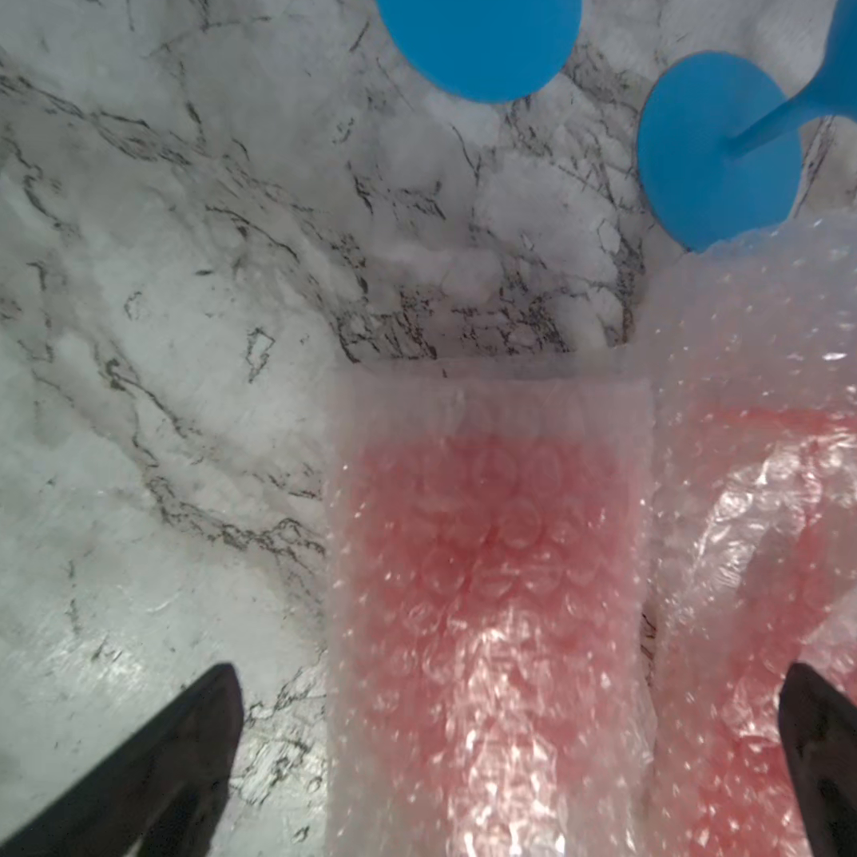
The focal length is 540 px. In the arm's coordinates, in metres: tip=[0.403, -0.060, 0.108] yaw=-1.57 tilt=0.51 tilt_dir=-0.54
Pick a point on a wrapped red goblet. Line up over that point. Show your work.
Wrapped red goblet: pixel (486, 561)
Going straight down, the gripper lands at: (474, 643)
Gap right in the picture ≈ 0.002 m
Gap up in the picture ≈ 0.016 m
Picture right, in the arm's axes = (cos(yaw), sin(yaw)) = (cos(-1.57), sin(-1.57)) = (0.001, -1.000)
Picture up, in the arm's axes = (-sin(yaw), cos(yaw)) = (1.000, 0.001)
Move = gap right · picture right + gap up · picture up = 0.002 · (0.001, -1.000) + 0.016 · (1.000, 0.001) = (0.016, -0.002) m
Target = tip + move = (0.403, -0.060) + (0.016, -0.002) = (0.419, -0.062) m
Length of the move = √(0.016² + (-0.002)²) = 0.016 m
Already lined up (within 0.02 m)? 0.016 < 0.02, so yes
